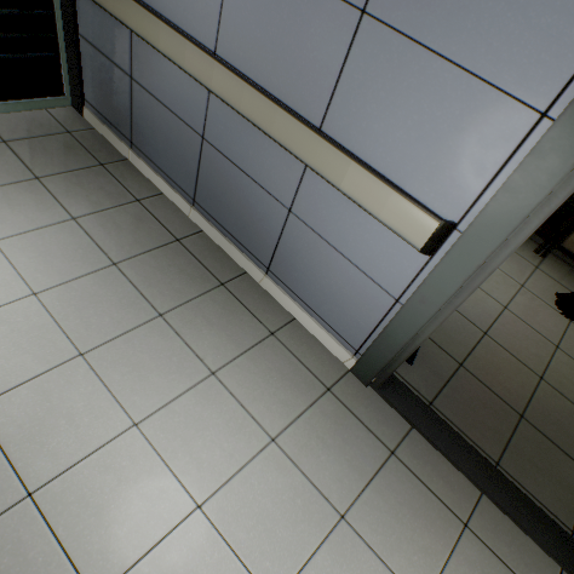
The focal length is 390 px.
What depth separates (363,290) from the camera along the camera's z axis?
2.20 meters

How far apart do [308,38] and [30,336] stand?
201cm

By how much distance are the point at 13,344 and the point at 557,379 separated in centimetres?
370

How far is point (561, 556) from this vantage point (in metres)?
2.03

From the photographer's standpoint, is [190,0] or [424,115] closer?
[424,115]

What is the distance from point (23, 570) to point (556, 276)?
4827mm

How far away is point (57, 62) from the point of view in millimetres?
3308

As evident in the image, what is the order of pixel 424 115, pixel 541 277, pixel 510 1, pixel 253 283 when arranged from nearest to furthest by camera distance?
pixel 510 1 → pixel 424 115 → pixel 253 283 → pixel 541 277

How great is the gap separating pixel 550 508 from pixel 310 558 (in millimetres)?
1540

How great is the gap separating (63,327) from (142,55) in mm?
1890

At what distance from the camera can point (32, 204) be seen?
8.61 ft

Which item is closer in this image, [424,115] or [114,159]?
[424,115]

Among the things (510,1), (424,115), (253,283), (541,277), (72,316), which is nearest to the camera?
(510,1)

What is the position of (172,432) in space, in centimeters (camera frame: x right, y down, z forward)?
(-58, 74, 187)

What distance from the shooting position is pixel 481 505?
2116 millimetres

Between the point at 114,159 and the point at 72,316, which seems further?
the point at 114,159

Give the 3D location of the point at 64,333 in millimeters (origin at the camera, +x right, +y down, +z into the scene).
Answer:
(-1220, 259, 2052)

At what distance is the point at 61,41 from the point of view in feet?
10.5

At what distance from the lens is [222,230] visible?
2850mm

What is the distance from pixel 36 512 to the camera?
4.84ft

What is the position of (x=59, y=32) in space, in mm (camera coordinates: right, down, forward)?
(-1807, -2005, 3167)

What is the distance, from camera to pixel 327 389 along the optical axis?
2331mm

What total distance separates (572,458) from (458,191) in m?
2.10
